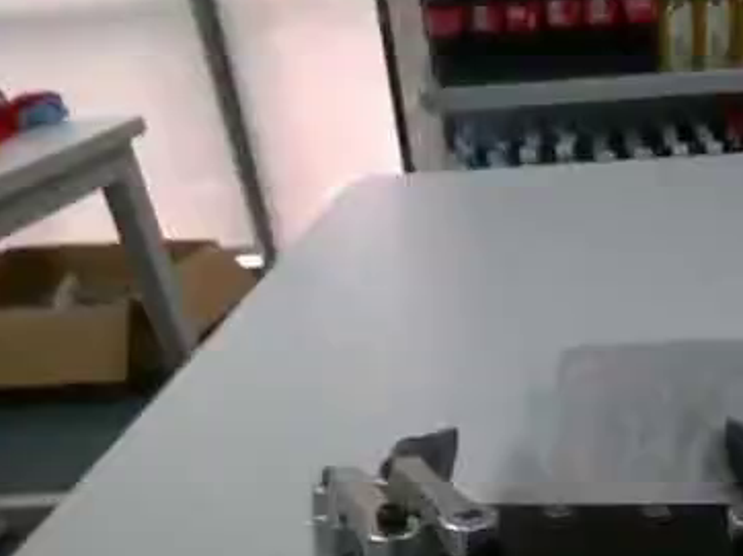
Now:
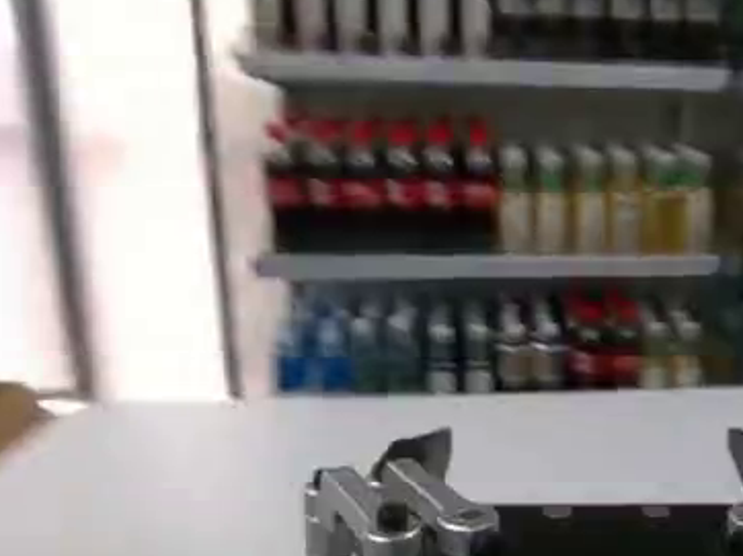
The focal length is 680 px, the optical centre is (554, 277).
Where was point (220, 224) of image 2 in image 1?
[393, 57]
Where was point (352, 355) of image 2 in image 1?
hidden
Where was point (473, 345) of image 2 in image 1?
hidden
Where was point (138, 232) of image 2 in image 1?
[296, 92]
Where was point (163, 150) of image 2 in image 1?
[309, 6]
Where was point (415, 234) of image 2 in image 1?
[576, 58]
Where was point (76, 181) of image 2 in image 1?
[236, 45]
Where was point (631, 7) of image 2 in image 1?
out of view
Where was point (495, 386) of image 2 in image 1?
hidden
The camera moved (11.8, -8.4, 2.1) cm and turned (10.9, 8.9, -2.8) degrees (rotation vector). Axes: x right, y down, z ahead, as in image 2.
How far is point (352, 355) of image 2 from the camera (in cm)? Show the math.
In image 1: hidden, so can't triangulate
Depth by eye: about 129.9 cm
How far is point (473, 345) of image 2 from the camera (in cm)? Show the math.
In image 1: hidden, so can't triangulate
Depth by eye: about 134.4 cm
